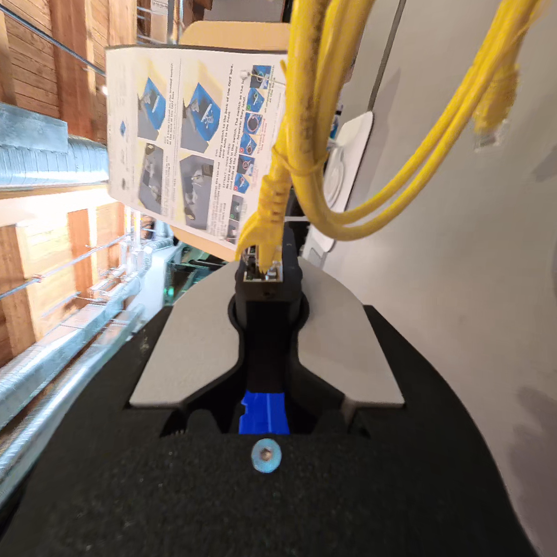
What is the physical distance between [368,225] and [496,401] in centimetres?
12.9

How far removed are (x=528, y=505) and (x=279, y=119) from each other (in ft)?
1.377

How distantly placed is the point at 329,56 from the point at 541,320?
16.2 cm

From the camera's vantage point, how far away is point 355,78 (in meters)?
0.487

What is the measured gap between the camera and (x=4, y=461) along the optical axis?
2.431 m

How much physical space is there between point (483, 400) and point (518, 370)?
0.028 m

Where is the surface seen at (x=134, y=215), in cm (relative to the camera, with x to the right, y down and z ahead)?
(-287.4, -126.5, 490.2)

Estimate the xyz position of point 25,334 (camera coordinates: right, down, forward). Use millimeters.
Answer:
(-3098, 685, 2962)

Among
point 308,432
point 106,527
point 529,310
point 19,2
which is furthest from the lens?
point 19,2

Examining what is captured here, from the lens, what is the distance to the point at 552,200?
5.45 inches

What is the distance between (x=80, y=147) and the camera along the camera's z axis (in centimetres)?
248.4

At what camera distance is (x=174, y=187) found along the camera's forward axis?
18.56 inches

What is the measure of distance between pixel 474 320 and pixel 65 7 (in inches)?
190.68

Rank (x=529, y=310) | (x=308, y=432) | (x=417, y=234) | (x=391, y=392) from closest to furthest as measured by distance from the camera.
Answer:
1. (x=391, y=392)
2. (x=308, y=432)
3. (x=529, y=310)
4. (x=417, y=234)

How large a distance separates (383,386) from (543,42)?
0.234 m

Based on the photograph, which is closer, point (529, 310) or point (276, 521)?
point (276, 521)

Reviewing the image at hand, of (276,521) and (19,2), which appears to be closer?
(276,521)

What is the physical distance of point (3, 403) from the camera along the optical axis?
2354mm

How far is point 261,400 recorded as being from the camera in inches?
19.38

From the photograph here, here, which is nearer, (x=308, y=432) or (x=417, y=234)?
(x=308, y=432)

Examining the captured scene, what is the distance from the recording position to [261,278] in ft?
0.273

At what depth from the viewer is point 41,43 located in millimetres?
2803

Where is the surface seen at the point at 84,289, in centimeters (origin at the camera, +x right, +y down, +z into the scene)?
(-326.4, 17.1, 410.5)
